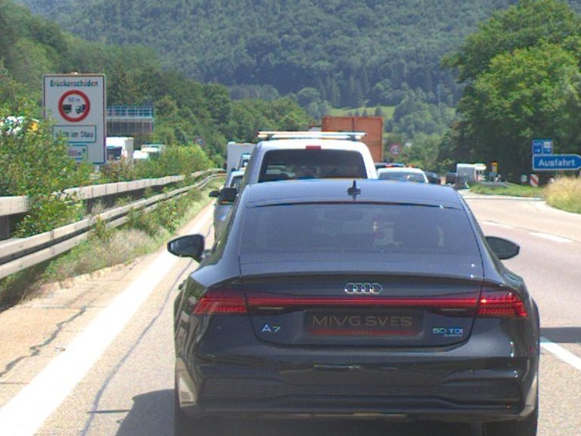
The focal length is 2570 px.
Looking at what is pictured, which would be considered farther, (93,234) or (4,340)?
(93,234)

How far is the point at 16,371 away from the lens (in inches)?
719

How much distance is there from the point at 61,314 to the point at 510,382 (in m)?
13.2

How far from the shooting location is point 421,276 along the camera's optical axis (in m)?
12.2

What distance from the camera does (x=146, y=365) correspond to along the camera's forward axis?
19.2m

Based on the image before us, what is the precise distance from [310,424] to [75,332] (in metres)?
10.9

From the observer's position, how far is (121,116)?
57.1 meters

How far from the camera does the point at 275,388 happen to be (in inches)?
474

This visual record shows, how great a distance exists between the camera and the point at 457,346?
39.7 ft

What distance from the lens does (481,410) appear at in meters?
12.0

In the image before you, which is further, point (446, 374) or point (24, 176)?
point (24, 176)

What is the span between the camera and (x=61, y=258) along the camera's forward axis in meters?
27.3

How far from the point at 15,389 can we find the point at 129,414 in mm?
1855

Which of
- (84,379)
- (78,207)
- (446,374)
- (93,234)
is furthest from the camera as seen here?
(93,234)

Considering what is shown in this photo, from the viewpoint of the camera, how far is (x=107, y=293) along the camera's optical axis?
96.5 ft

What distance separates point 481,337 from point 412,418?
514mm

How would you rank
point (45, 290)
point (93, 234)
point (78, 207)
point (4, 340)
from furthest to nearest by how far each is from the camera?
1. point (93, 234)
2. point (78, 207)
3. point (45, 290)
4. point (4, 340)

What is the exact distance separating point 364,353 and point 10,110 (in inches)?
699

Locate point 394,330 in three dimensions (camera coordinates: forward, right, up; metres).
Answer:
(12.07, 0.49, -0.52)

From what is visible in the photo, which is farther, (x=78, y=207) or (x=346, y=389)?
(x=78, y=207)

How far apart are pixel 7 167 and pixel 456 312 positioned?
16.6m

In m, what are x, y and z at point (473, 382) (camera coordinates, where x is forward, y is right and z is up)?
(12.06, 0.86, -0.77)

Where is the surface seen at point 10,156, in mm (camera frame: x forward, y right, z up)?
(28134, -3070, 661)
